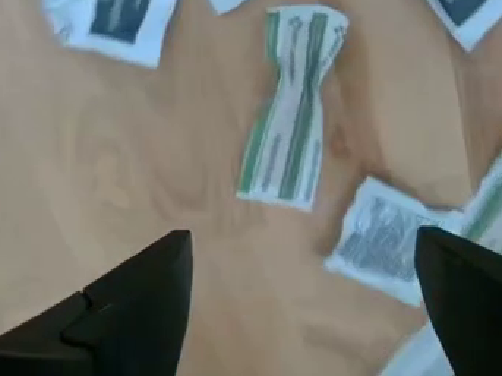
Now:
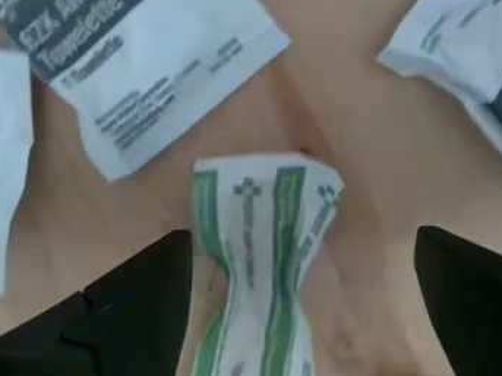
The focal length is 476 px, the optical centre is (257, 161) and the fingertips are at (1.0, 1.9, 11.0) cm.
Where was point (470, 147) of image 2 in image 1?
[422, 13]
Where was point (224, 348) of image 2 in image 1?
[271, 124]
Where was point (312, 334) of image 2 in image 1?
[323, 122]
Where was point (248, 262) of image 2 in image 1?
[291, 69]
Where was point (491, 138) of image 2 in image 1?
[433, 8]
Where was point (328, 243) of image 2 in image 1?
[337, 65]
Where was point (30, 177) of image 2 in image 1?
[177, 5]
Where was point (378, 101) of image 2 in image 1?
out of view
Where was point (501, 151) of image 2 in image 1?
[439, 16]
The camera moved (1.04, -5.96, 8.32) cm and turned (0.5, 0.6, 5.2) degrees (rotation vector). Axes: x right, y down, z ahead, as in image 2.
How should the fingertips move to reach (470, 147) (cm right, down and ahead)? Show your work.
In image 1: (422, 13)
Lens distortion: small
Without the rotation = (422, 13) rotated by (-0.5, -0.6, -5.2) degrees = (402, 4)
Shift in y = 4 - 147 = -143 px
Pixels from centre = 4 - 161 = -157 px
Depth = (focal length * move down - pixels from centre * move ahead) / shift = (476 * (-5.96) - (-157) * 8.32) / (-143) = (-2836.96 - (-1306.24)) / (-143) = -1530.72 / (-143) = 10.7 cm
Right of the camera = (x - centre x) * depth / focal length = (470 - 257) * 10.7 / 476 = 4.8 cm
Down from the camera = (y - centre y) * depth / focal length = (147 - 161) * 10.7 / 476 = -0.3 cm
Offset = (right, down, depth) - fingertips = (4.8, -0.3, 10.7) - (1.0, 1.9, 11.0) = (3.8, -2.2, -0.3) cm
Between the fingers? no
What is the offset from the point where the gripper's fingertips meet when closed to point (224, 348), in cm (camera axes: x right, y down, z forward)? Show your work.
In image 1: (271, 124)
Lens distortion: small
Without the rotation = (271, 124) rotated by (-0.5, -0.6, -5.2) degrees = (263, 127)
Shift in y = 127 - 348 = -221 px
Pixels from centre = 127 - 161 = -34 px
Depth = (focal length * move down - pixels from centre * move ahead) / shift = (476 * (-5.96) - (-34) * 8.32) / (-221) = (-2836.96 - (-282.88)) / (-221) = -2554.08 / (-221) = 11.6 cm
Right of the camera = (x - centre x) * depth / focal length = (224 - 257) * 11.6 / 476 = -0.8 cm
Down from the camera = (y - centre y) * depth / focal length = (348 - 161) * 11.6 / 476 = 4.6 cm
Offset = (right, down, depth) - fingertips = (-0.8, 4.6, 11.6) - (1.0, 1.9, 11.0) = (-1.8, 2.7, 0.6) cm
Between the fingers? no
